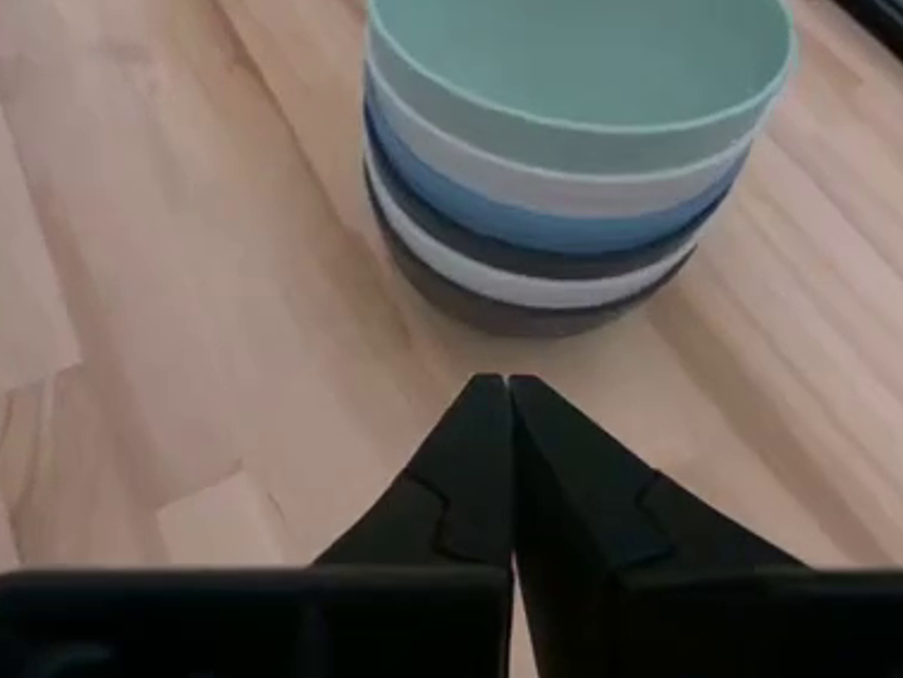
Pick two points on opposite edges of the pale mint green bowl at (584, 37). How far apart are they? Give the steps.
Physical span: about 14.4 cm
Opposite edges: (369, 6), (790, 66)
Span in pixels = sqrt((790 - 369)^2 + (66 - 6)^2) = 425 px
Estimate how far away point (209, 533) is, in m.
0.315
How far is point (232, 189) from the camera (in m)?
0.407
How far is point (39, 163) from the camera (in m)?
0.406
